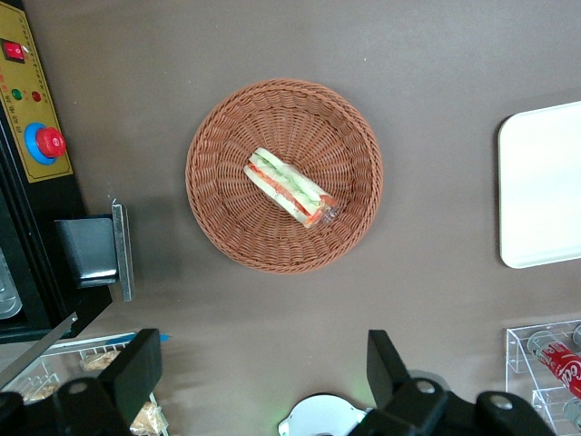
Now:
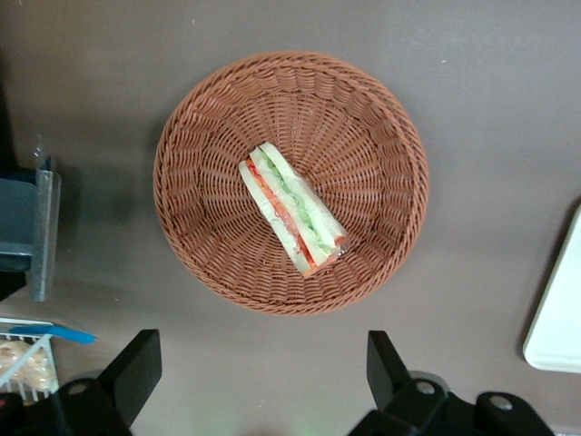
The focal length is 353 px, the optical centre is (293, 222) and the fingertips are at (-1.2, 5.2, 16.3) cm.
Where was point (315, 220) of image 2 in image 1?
[303, 187]
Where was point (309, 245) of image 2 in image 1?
[303, 203]
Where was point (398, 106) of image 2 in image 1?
[339, 97]
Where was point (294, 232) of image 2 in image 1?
[291, 198]
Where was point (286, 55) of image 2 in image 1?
[255, 86]
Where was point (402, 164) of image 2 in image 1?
[356, 137]
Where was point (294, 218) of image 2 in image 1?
[289, 190]
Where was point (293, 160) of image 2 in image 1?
[280, 155]
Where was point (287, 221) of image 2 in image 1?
[285, 193]
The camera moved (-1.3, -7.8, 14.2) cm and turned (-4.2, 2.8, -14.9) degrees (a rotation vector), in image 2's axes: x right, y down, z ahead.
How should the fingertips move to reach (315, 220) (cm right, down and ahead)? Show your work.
Same point in image 1: (303, 187)
Lens distortion: small
Corrected for the turn = (303, 187) rotated by (4.2, -2.8, 14.9) degrees = (298, 163)
Shift in y = 163 − 220 = -57 px
Pixels from centre = 163 − 222 = -59 px
Depth = (focal length × move down − pixels from centre × move ahead) ÷ shift = (353 × (-7.8) − (-59) × 14.2) ÷ (-57) = (-2753.4 − (-837.8)) ÷ (-57) = -1915.6 ÷ (-57) = 33.6 cm
Right of the camera = (x − centre x) × depth ÷ focal length = (315 − 293) × 33.6 ÷ 353 = 2.1 cm
Down from the camera = (y − centre y) × depth ÷ focal length = (220 − 222) × 33.6 ÷ 353 = -0.2 cm
Offset = (right, down, depth) − fingertips = (2.1, -0.2, 33.6) − (-1.2, 5.2, 16.3) = (3.3, -5.4, 17.3) cm
Between the fingers? no
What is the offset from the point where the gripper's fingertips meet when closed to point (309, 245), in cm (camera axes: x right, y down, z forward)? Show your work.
Same point in image 1: (303, 203)
Lens distortion: small
Corrected for the turn = (303, 203) rotated by (4.2, -2.8, 14.9) degrees = (294, 178)
Shift in y = 178 − 245 = -67 px
Pixels from centre = 178 − 222 = -44 px
Depth = (focal length × move down − pixels from centre × move ahead) ÷ shift = (353 × (-7.8) − (-44) × 14.2) ÷ (-67) = (-2753.4 − (-624.8)) ÷ (-67) = -2128.6 ÷ (-67) = 31.8 cm
Right of the camera = (x − centre x) × depth ÷ focal length = (309 − 293) × 31.8 ÷ 353 = 1.4 cm
Down from the camera = (y − centre y) × depth ÷ focal length = (245 − 222) × 31.8 ÷ 353 = 2.1 cm
Offset = (right, down, depth) − fingertips = (1.4, 2.1, 31.8) − (-1.2, 5.2, 16.3) = (2.6, -3.1, 15.5) cm
Between the fingers? no
